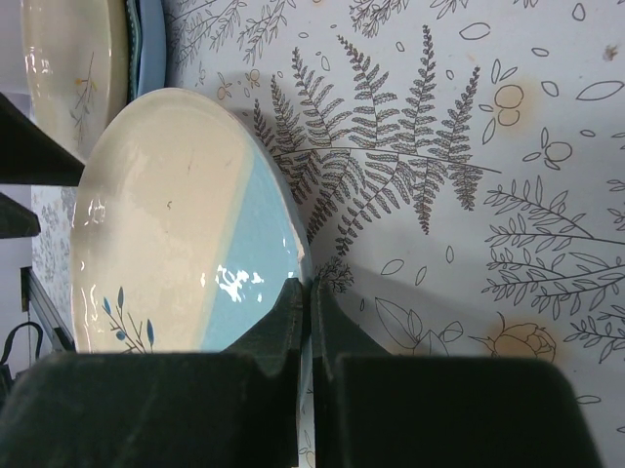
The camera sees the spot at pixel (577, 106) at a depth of 11 cm.
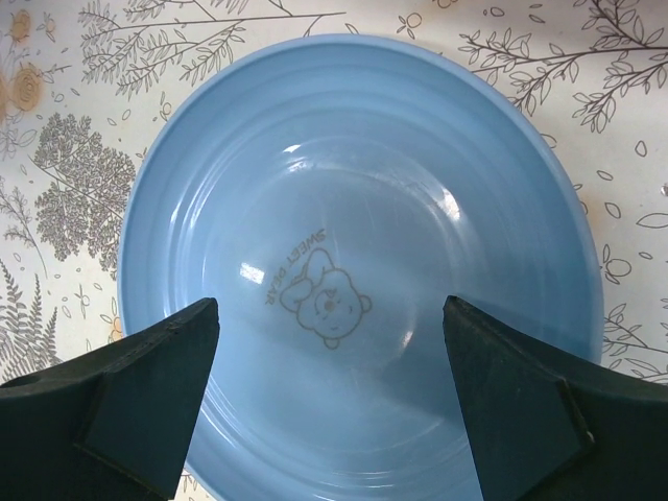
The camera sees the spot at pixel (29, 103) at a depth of 26 cm.
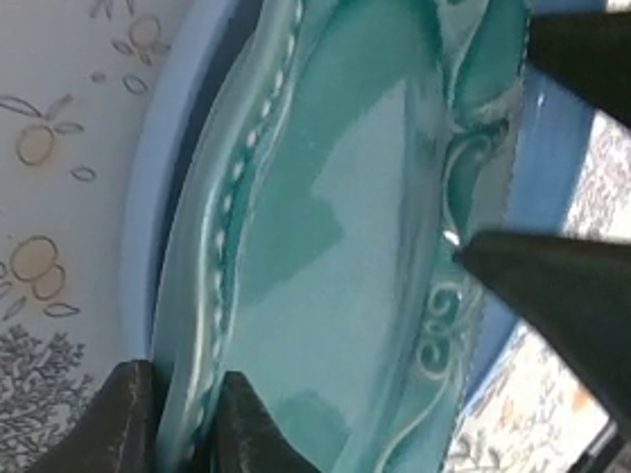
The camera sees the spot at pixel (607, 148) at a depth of 42 cm.
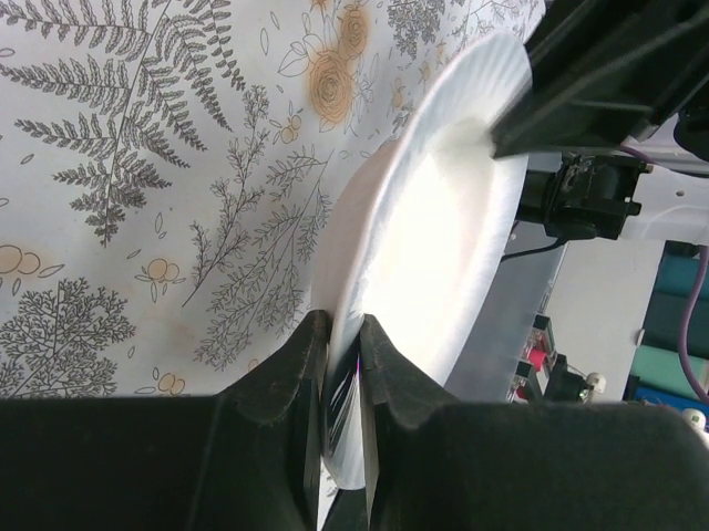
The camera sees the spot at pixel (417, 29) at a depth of 33 cm.
